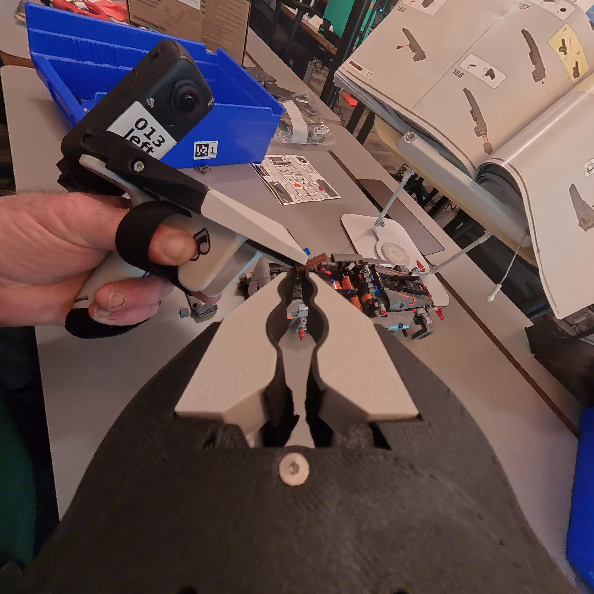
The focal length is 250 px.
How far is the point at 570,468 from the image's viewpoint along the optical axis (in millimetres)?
348

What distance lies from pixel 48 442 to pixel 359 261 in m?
0.365

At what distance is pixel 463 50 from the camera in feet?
1.019

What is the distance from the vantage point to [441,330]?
415mm

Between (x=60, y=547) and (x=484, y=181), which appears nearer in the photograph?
(x=60, y=547)

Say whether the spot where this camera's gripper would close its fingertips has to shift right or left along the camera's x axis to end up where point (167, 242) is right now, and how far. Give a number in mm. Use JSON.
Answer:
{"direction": "left", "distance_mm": 69}

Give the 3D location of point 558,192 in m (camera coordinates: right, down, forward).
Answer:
(0.286, -0.115, 0.273)

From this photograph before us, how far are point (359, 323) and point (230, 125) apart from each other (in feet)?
1.403

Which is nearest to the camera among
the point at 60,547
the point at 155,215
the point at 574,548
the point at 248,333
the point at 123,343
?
the point at 60,547

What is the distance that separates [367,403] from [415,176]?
2.698m

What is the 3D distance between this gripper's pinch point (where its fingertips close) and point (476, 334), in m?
0.439

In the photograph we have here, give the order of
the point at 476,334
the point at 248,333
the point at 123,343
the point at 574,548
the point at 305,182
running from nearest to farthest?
the point at 248,333, the point at 123,343, the point at 574,548, the point at 476,334, the point at 305,182

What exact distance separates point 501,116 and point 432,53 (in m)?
0.123

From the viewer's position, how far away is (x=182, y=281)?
14.5 cm

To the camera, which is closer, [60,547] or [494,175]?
[60,547]

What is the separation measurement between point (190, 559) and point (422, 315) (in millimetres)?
375

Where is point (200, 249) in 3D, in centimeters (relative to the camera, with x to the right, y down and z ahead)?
(-5.6, -2.7, 14.4)

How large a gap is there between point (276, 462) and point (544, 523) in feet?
1.443

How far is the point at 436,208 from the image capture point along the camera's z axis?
1954 mm

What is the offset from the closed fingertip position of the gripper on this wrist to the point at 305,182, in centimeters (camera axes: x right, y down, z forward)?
(1.7, -22.3, 36.8)

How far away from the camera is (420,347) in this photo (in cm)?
37.6

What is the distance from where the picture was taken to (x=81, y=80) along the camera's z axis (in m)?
0.389

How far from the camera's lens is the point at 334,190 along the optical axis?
1.791 ft

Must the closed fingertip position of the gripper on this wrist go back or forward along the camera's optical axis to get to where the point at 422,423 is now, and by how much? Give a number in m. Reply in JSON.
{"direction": "back", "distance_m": 0.091}

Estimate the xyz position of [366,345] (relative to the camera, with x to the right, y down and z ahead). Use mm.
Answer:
(23, 16, 84)

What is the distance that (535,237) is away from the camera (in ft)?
0.914

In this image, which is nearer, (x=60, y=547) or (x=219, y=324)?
(x=60, y=547)
